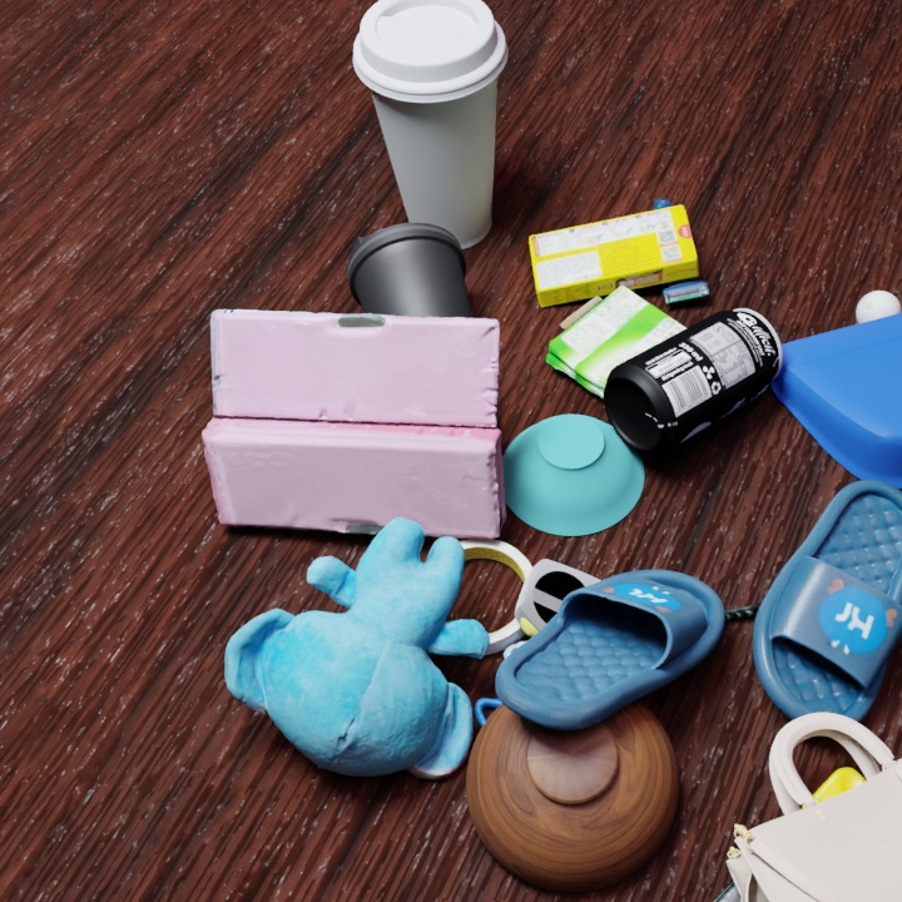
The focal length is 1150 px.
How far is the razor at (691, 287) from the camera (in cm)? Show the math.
Opposite edges: (666, 197), (687, 304)
True size across the line of sight ≈ 10.4 cm
Size in the image = √((687 − 666)² + (304 − 197)²) = 109 px
Depth = focal length × true size ÷ size in the image = 1150 × 10.4 ÷ 109 = 109.7 cm
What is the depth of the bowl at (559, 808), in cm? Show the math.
Opposite edges: (465, 792), (680, 792)
True size across the line of sight ≈ 14.3 cm
Size in the image = 680 − 465 = 215 px
Depth = focal length × true size ÷ size in the image = 1150 × 14.3 ÷ 215 = 76.5 cm
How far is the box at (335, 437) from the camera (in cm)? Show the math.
Opposite edges: (203, 431), (499, 431)
True size across the line of sight ≈ 22.8 cm
Size in the image = 499 − 203 = 296 px
Depth = focal length × true size ÷ size in the image = 1150 × 22.8 ÷ 296 = 88.6 cm
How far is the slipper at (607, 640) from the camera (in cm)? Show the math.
Opposite edges: (491, 707), (705, 584)
True size across the line of sight ≈ 17.1 cm
Size in the image = √((705 − 491)² + (707 − 584)²) = 247 px
Depth = focal length × true size ÷ size in the image = 1150 × 17.1 ÷ 247 = 79.6 cm
